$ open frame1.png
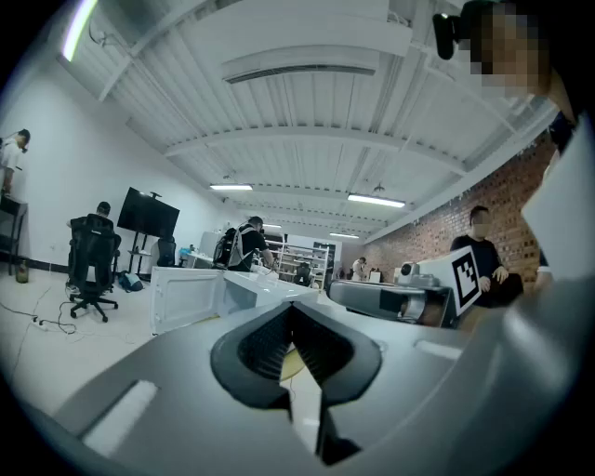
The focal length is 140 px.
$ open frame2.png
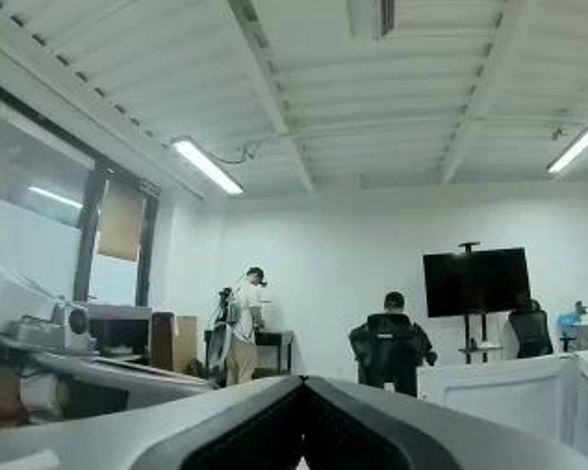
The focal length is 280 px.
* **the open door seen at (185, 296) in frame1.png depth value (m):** 0.5
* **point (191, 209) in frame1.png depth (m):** 3.4
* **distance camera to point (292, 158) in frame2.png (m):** 3.3
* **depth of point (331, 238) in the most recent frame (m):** 3.8
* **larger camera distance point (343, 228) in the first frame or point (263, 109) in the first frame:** point (343, 228) in the first frame
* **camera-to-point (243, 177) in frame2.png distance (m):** 4.0
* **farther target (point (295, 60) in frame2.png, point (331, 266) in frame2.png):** point (331, 266) in frame2.png
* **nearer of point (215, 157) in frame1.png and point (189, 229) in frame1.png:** point (215, 157) in frame1.png
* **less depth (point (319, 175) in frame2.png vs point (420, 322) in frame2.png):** point (420, 322) in frame2.png
